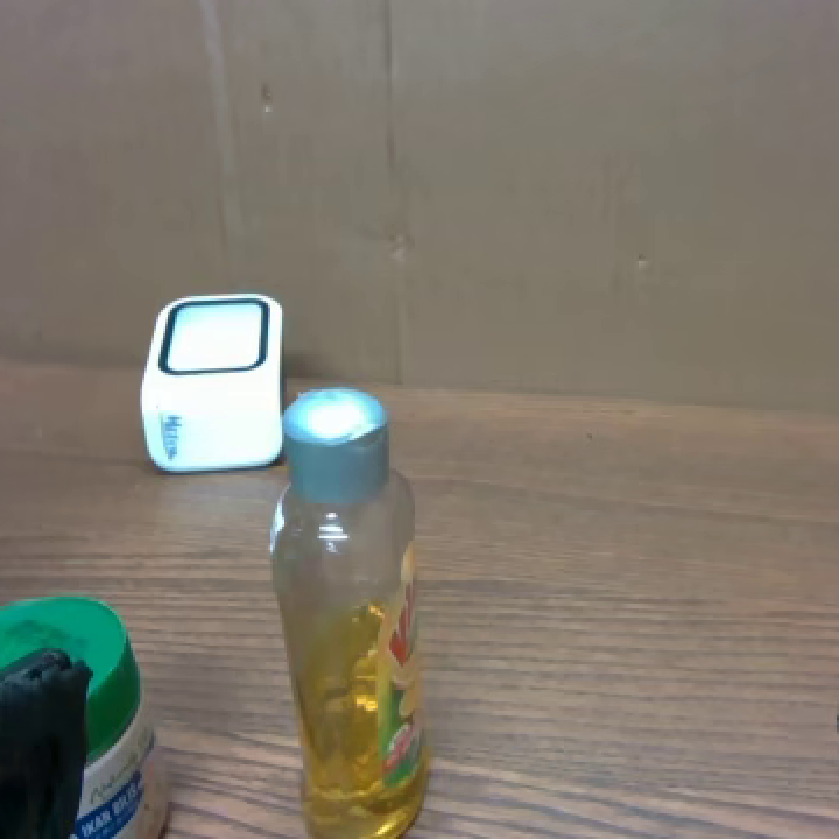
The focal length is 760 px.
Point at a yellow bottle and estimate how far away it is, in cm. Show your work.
Position in the image: (341, 525)
Endpoints: (282, 618), (413, 610)
Size in pixels = √((413 - 282)² + (618 - 610)²) = 131 px
True size ≈ 4.1 cm
Distance from the camera = focal length × true size / size in pixels = 760 × 4.1 / 131 = 23.8 cm
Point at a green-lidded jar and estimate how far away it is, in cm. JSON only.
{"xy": [73, 625], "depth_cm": 25.3}
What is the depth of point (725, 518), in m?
0.469
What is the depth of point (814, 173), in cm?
53.6
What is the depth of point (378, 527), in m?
0.229
